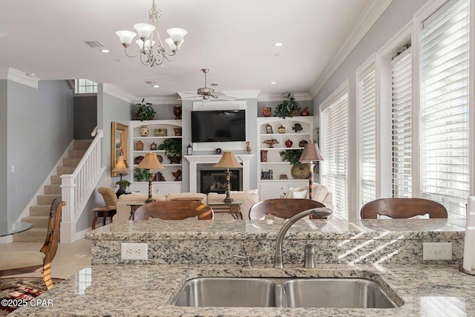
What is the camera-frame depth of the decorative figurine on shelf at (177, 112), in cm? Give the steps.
Edge pixels: (177, 105), (177, 119)
Physical size across the line of sight ≈ 32.3 cm
Apparent size = 119 - 105 = 14 px
Focal length ≈ 400 px
Depth = focal length × physical size / apparent size = 400 × 32.3 / 14 = 922.9 cm
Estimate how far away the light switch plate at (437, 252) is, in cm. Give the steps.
Edge pixels: (422, 251), (452, 251)
Physical size across the line of sight ≈ 11.1 cm
Apparent size = 452 - 422 = 30 px
Depth = focal length × physical size / apparent size = 400 × 11.1 / 30 = 148.0 cm
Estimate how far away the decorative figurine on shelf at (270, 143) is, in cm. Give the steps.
Edge pixels: (262, 143), (278, 141)
Physical size across the line of sight ≈ 38.1 cm
Apparent size = √((278 - 262)² + (143 - 141)²) = 16 px
Depth = focal length × physical size / apparent size = 400 × 38.1 / 16 = 952.5 cm
